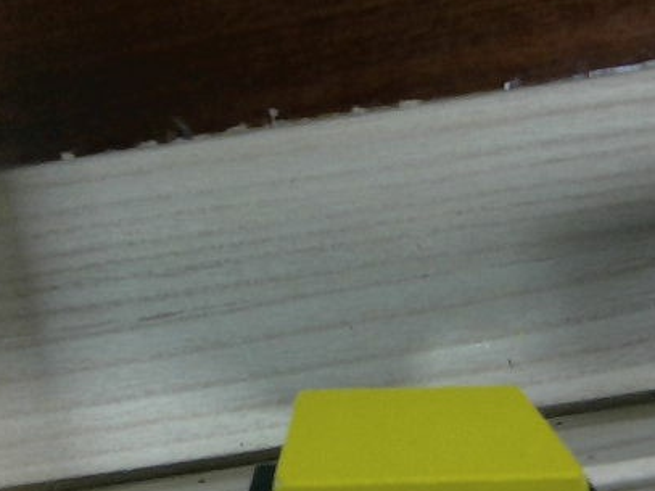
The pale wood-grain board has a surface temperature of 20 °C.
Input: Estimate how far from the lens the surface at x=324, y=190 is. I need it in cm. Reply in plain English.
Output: The camera sees the surface at x=324, y=190 at a depth of 24.9 centimeters.
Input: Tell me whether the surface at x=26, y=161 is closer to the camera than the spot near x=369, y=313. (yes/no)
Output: Yes
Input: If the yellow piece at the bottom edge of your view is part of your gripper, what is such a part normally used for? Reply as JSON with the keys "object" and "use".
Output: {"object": "yellow gripper piece", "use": "gripping and holding objects"}
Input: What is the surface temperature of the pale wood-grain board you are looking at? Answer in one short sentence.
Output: The pale wood-grain board's surface temperature is 20 °C.
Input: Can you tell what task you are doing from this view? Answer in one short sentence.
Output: No specific task is clear, as I only see a pale wood-grain surface up close with nothing being handled.
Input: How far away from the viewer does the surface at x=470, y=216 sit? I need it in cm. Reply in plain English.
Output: The range from the camera to the surface at x=470, y=216 is 24.8 centimeters.
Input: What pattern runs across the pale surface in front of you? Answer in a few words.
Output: Streaky wood-grain lines
